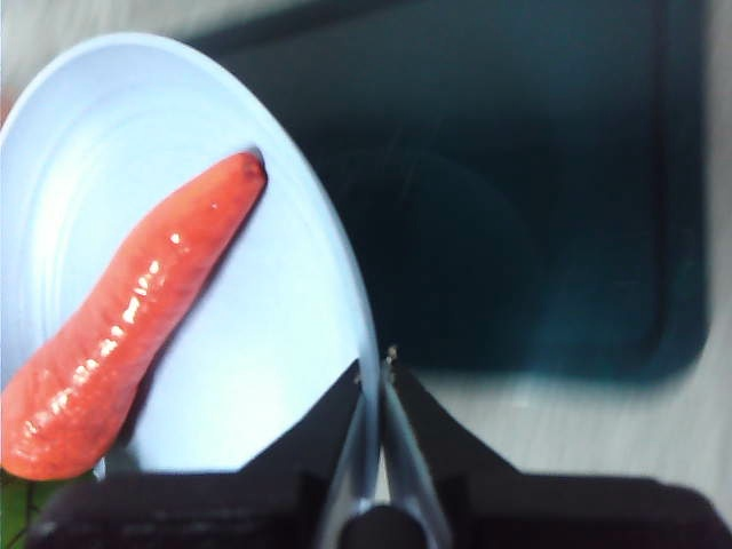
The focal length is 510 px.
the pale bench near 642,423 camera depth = 17.6 cm
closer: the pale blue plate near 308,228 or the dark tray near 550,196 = the pale blue plate
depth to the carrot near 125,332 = 17.3 cm
